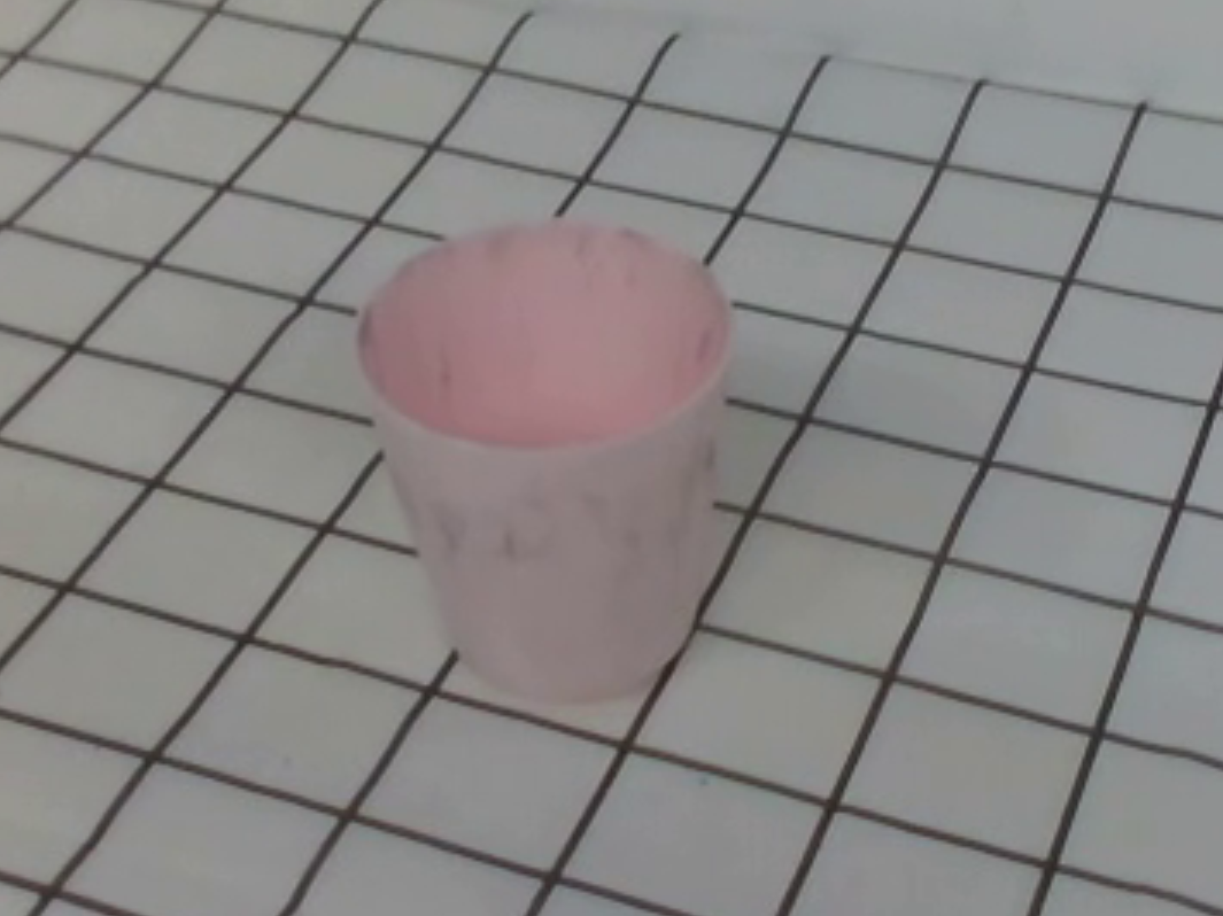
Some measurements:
Guess the length of the cup.
A: 4.3 inches B: 8.7 inches
Answer: A
Determine the physical width of the cup.
A: 2.7 inches B: 12.3 inches C: 4.5 inches D: 7.4 inches
Answer: A
Tell me the distance from the camera to the cup.
A: 8.5 inches B: 16.4 inches C: 31.8 inches D: 61.4 inches
Answer: B
